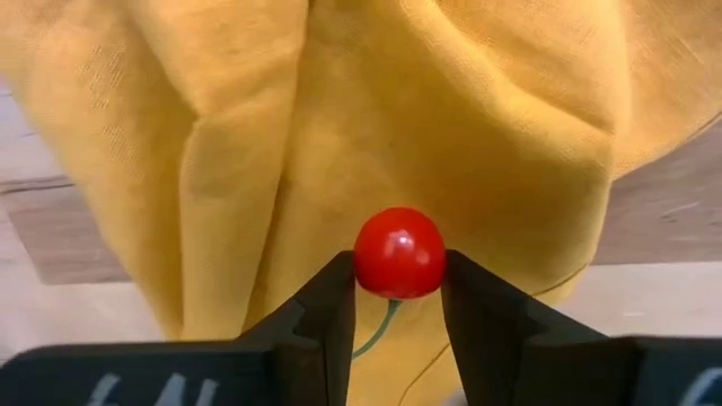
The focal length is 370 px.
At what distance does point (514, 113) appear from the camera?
0.234 ft

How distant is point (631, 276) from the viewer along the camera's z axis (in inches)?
4.57

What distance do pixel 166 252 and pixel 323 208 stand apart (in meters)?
0.044

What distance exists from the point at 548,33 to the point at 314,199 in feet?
0.216

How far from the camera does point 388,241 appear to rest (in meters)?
0.093

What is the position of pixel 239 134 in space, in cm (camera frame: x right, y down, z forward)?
(-2.5, -1.4, 7.2)

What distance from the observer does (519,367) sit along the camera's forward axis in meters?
0.060

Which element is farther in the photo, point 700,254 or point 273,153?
point 700,254

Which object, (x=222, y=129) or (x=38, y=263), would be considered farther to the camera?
(x=38, y=263)

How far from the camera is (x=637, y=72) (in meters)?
0.081

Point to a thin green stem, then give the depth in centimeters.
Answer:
[390, 310], 11.9 centimeters

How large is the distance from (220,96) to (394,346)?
9.9 cm

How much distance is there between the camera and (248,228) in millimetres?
90

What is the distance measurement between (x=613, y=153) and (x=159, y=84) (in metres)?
0.099

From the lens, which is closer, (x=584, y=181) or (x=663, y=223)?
(x=584, y=181)

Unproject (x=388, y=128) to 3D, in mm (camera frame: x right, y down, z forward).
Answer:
(5, -19, 93)

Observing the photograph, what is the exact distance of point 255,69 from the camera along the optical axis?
0.069 m

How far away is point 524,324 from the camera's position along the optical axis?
63 mm
